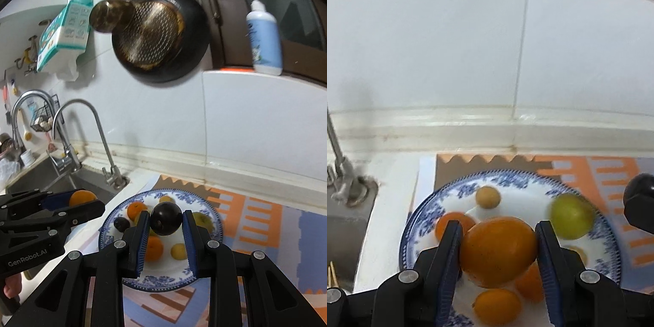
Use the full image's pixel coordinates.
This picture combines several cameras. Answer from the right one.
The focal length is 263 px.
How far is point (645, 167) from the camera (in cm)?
36.6
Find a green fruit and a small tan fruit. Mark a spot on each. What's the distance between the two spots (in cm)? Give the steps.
Green fruit: at (571, 216), depth ≈ 24.1 cm
Small tan fruit: at (488, 197), depth ≈ 28.2 cm
Difference across the image ≈ 8.2 cm
Depth difference = 28.2 − 24.1 = 4.1 cm
Total distance = √(difference across the image² + depth difference²) = √(8.2² + 4.1²) = 9.2 cm
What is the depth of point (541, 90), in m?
0.344
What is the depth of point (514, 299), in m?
0.188
